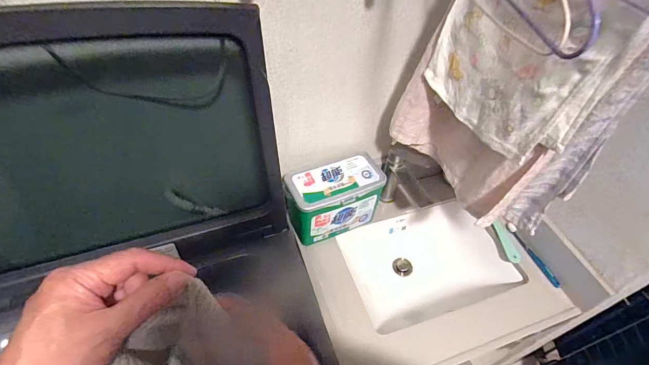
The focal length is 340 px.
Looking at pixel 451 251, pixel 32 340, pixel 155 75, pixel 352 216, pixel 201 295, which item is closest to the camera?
pixel 32 340

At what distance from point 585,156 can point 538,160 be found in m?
0.089

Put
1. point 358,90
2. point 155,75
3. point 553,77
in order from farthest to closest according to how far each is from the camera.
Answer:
point 358,90 > point 155,75 > point 553,77

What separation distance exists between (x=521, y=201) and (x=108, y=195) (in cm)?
85.6

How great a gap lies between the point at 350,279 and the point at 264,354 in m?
0.466

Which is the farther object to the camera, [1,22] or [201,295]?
[1,22]

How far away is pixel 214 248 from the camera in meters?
0.643

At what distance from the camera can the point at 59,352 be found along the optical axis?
221 millimetres

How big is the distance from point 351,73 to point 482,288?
0.649 metres

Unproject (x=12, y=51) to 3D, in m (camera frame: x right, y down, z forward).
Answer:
(-0.426, -0.178, 0.489)

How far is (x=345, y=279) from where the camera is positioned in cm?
77.8

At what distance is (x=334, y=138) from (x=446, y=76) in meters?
0.305

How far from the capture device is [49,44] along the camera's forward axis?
500 mm

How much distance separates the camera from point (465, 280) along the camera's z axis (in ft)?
3.007

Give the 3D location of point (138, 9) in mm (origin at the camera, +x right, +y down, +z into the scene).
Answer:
(-266, -248, 511)

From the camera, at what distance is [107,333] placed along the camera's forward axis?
238mm

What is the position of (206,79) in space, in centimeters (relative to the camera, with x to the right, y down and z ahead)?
(-20.4, -17.7, 60.8)

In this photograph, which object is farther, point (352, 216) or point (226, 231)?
point (352, 216)

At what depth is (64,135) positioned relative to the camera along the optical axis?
672mm

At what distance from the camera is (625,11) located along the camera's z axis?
0.347 metres

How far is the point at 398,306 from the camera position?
0.969 m

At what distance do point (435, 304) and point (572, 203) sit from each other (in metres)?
0.431

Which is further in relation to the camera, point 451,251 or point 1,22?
point 451,251
